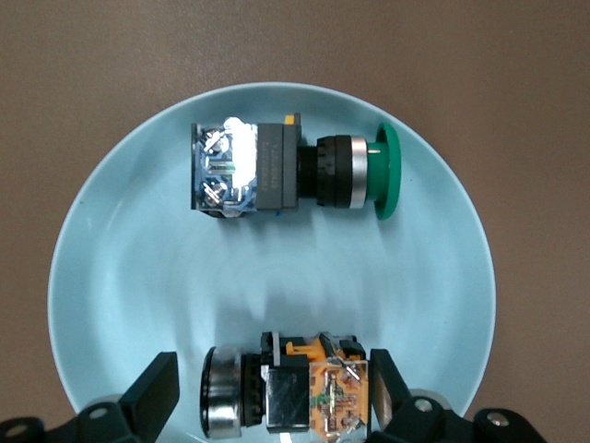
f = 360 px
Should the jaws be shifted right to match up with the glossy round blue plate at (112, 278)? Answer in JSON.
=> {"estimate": false}
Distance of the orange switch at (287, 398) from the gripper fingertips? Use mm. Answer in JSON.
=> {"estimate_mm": 28}
